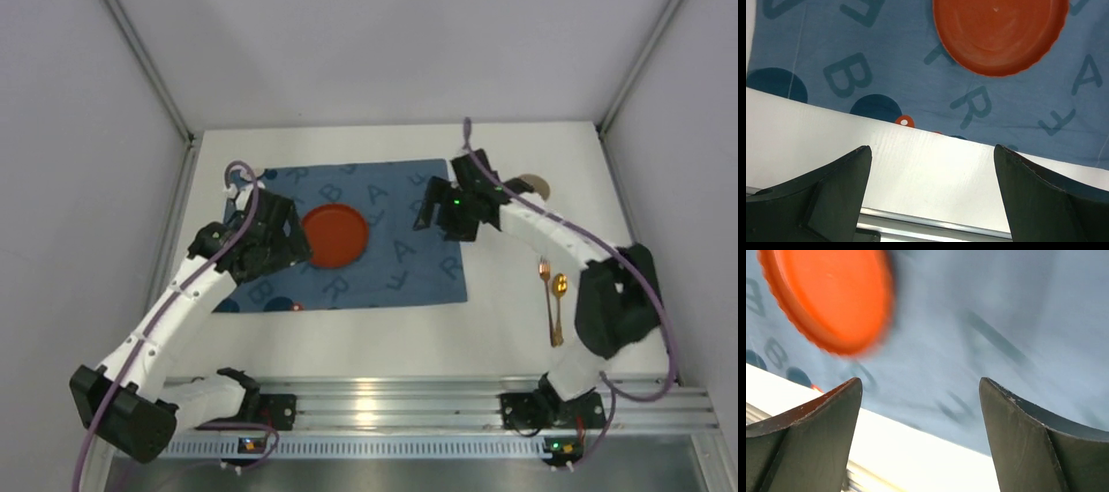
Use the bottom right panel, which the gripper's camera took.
Operator: is it lined up with the orange plate at (824, 282) within 2in or not
Answer yes or no.
Robot: no
Operator: Tell me the along-axis distance from the gripper's tips to the orange plate at (824, 282). Report lengths in inches.
Robot: 5.5
